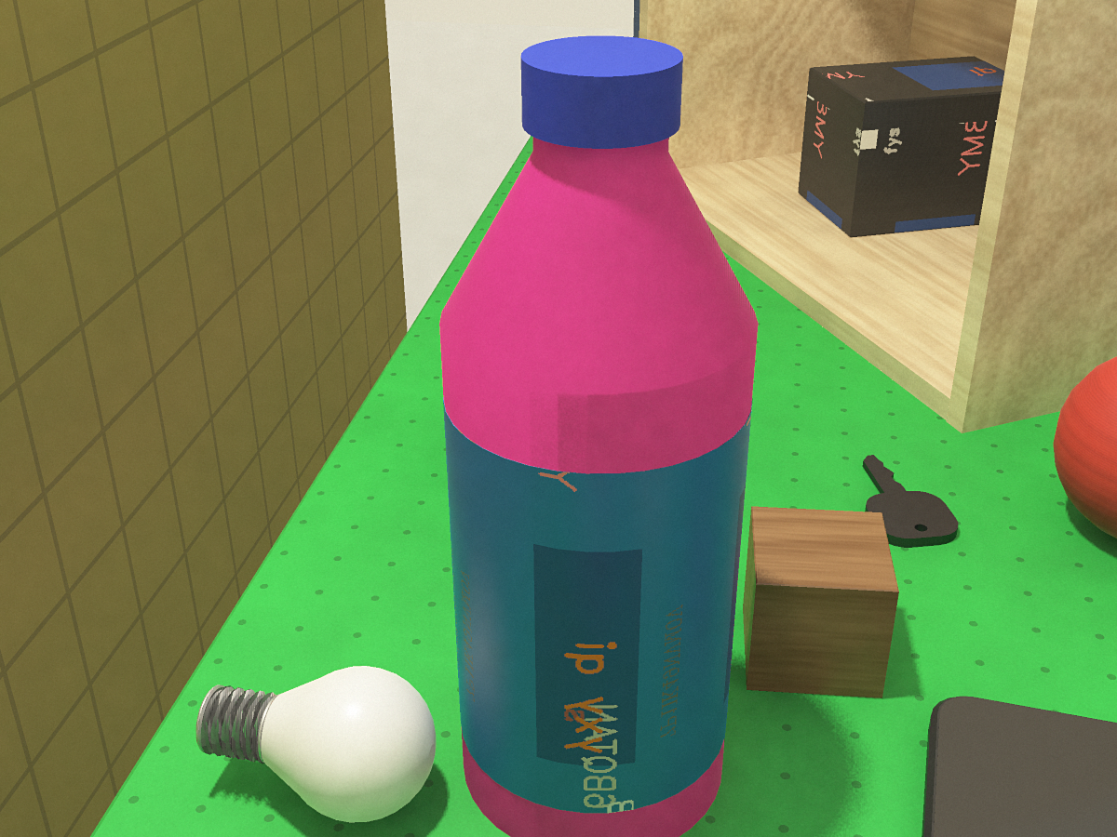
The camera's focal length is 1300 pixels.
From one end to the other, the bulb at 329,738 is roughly 47 millimeters.
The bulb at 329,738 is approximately 30 millimeters in width.
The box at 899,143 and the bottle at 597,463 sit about 395 millimeters from each other.
